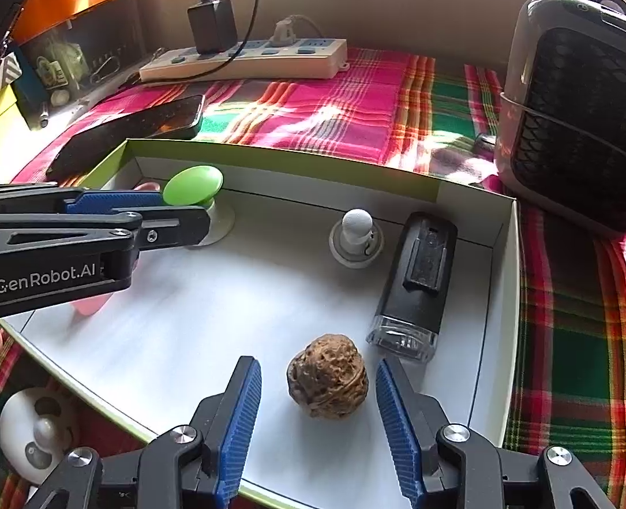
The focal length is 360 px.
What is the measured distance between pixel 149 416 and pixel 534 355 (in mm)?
172

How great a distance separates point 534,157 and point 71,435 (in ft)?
0.886

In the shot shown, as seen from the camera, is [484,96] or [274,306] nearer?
[274,306]

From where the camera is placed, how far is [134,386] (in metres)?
0.138

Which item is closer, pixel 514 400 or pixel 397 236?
pixel 514 400

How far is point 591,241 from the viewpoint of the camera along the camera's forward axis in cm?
17.2

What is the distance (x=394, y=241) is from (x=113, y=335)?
0.151 m

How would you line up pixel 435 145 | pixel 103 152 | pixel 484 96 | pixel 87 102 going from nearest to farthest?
pixel 435 145
pixel 103 152
pixel 484 96
pixel 87 102

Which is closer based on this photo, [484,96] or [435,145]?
[435,145]

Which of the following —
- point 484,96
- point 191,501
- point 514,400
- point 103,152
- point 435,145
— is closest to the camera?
point 191,501

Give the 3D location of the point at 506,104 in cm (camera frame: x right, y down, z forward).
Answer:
(11.1, -8.9, 17.1)

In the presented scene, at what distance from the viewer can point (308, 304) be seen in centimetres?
15.9

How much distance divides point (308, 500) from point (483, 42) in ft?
1.611

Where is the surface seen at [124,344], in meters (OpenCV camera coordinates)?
(-0.092, 0.043, 0.152)

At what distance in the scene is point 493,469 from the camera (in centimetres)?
5.9

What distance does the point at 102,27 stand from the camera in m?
0.408

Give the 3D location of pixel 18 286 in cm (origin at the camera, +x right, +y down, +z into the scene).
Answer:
(-8.0, 0.7, 7.1)

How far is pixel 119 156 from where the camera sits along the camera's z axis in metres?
0.210

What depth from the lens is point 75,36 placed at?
1.212 feet

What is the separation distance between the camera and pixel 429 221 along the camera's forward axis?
15.7cm

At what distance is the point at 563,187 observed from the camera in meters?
0.163

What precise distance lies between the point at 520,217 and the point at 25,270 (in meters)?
0.234

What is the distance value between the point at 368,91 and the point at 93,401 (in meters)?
0.318
